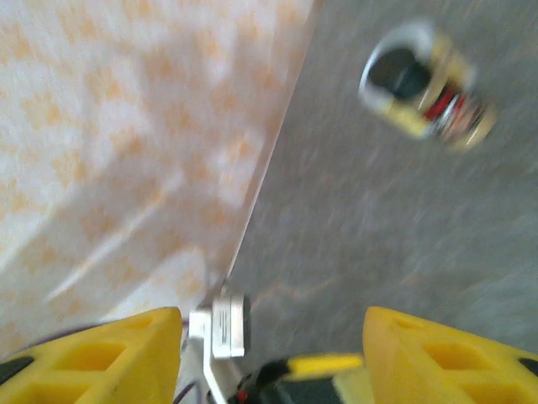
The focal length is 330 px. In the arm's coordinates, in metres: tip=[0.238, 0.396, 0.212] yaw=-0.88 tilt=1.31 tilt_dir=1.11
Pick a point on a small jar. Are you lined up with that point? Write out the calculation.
Small jar: at (420, 80)
Spot straight below the gripper: right of the image
Error right in the image ≈ 0.027 m, after correcting for the viewing angle (in raw pixels, the point is left of the landing spot)
Error up in the image ≈ 0.167 m
Image right, in the arm's axes = (cos(yaw), sin(yaw)) = (cos(-0.88), sin(-0.88)) = (0.637, -0.771)
Image up, in the arm's axes = (-sin(yaw), cos(yaw)) = (0.771, 0.637)
Move = error right × image right + error up × image up = 0.027 × (0.637, -0.771) + 0.167 × (0.771, 0.637) = (0.146, 0.086) m
New position = tip + move = (0.238, 0.396) + (0.146, 0.086) = (0.384, 0.482) m
Length of the move = √(0.146² + 0.086²) = 0.169 m
Lined up (within 0.02 m)? 0.169 ≥ 0.02, so no
